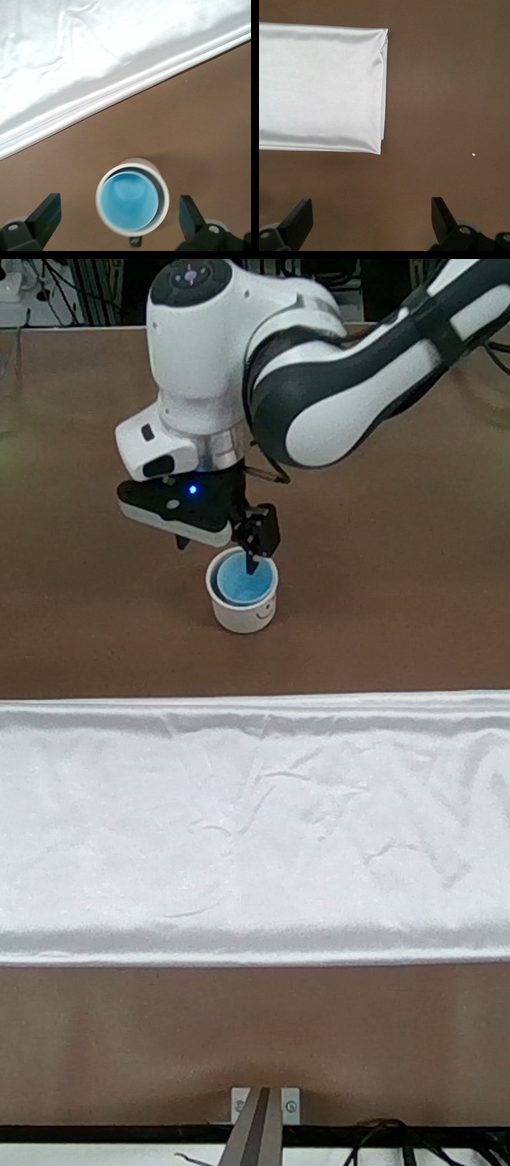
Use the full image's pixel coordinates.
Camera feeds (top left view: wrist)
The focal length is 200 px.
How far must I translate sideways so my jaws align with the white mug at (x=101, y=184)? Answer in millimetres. 32mm left
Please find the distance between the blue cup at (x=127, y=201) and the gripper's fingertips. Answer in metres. 0.150m
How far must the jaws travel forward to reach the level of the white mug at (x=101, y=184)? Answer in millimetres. 100mm
